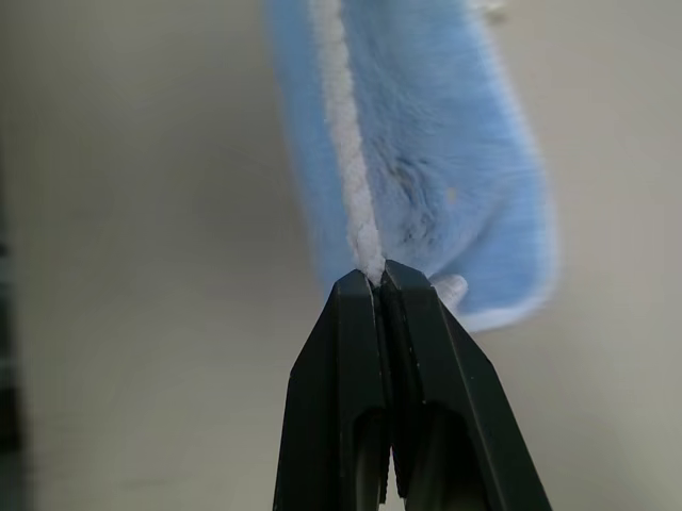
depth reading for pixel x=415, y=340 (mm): 65
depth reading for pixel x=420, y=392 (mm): 59
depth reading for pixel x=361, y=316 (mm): 71
